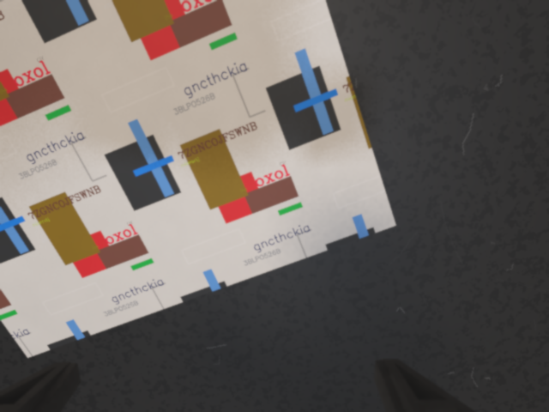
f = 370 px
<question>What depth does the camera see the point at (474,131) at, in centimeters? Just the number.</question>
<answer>17.1</answer>
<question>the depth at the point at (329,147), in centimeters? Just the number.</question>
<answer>17.2</answer>
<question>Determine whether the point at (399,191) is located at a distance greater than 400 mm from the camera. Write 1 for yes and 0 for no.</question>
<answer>0</answer>
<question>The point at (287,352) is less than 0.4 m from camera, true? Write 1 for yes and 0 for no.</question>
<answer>1</answer>
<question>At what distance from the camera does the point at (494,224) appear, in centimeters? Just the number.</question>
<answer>18.5</answer>
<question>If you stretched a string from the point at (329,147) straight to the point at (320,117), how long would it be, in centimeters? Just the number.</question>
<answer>1.4</answer>
